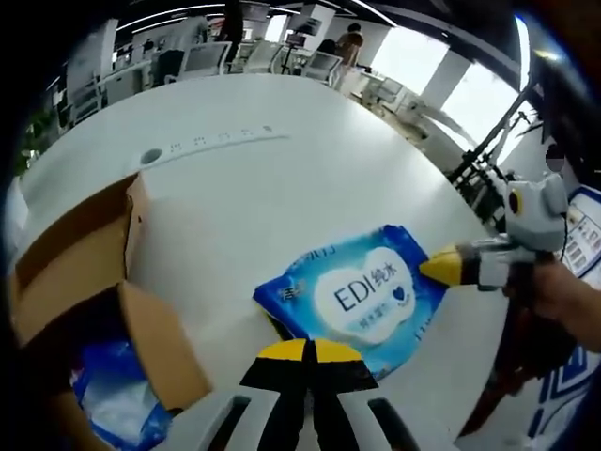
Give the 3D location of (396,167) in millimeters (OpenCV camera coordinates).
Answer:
(190, -170, 385)

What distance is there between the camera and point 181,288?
0.149 m

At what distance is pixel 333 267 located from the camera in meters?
0.161

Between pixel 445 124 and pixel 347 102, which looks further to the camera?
pixel 445 124

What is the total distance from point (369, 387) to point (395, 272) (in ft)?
0.458

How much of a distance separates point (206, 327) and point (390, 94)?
179.99 inches

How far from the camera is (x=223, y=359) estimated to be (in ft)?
0.430

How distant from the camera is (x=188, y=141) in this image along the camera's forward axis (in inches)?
9.84

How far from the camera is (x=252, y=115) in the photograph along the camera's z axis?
1.115 ft

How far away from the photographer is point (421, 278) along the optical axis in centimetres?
18.5

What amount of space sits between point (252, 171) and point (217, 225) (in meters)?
0.099

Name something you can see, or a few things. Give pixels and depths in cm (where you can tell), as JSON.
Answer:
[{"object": "cable slot strip", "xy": [217, 140]}, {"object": "white table", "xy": [244, 188], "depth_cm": 22.9}, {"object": "open cardboard shoe box", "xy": [141, 319]}, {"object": "blue wipes pack", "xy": [362, 296], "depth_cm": 15.4}]

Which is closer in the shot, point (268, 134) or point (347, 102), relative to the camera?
point (268, 134)

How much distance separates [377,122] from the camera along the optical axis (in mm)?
540

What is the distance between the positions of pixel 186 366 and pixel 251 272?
10.6cm

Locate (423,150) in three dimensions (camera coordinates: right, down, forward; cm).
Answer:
(126.3, -104.9, 177.3)

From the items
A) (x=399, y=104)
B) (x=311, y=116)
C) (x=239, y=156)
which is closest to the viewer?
(x=239, y=156)

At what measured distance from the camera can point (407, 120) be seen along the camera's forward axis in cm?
335.3
